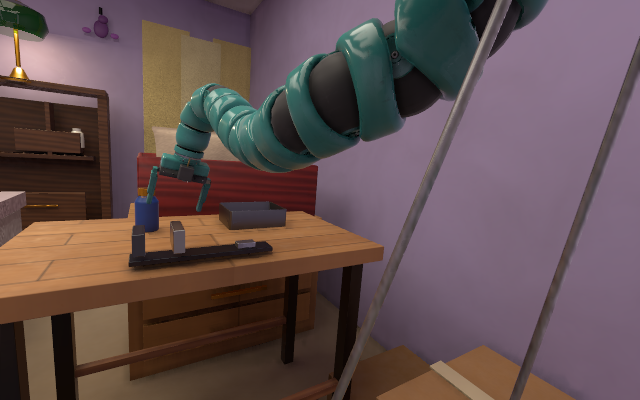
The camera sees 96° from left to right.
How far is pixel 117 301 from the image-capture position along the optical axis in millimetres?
599

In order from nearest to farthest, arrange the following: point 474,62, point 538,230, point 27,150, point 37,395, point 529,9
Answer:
point 474,62, point 529,9, point 538,230, point 37,395, point 27,150

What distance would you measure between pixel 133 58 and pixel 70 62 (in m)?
0.538

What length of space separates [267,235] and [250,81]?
3.134 meters

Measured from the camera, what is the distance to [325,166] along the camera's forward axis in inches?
85.00

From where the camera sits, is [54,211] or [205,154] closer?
[205,154]

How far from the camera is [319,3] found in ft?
7.196

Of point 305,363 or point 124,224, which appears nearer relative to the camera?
point 124,224

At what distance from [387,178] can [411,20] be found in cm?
141.2

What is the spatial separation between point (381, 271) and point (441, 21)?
156.3 cm

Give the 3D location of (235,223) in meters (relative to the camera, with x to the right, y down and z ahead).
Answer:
(-0.302, 0.084, 1.037)

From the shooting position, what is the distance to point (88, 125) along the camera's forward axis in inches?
108.15

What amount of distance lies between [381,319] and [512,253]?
85.4 centimetres

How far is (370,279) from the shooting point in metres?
1.748

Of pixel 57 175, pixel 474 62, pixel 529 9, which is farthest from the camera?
pixel 57 175

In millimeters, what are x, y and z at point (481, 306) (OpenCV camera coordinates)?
(652, 430, 1173)

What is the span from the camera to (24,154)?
8.032 feet

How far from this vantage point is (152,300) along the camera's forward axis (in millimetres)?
1273

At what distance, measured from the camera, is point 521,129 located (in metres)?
1.039

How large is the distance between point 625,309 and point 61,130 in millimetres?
3829

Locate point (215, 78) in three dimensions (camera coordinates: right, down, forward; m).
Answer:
(-1.226, -1.425, 3.407)

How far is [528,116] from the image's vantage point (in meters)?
1.019

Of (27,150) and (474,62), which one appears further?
(27,150)
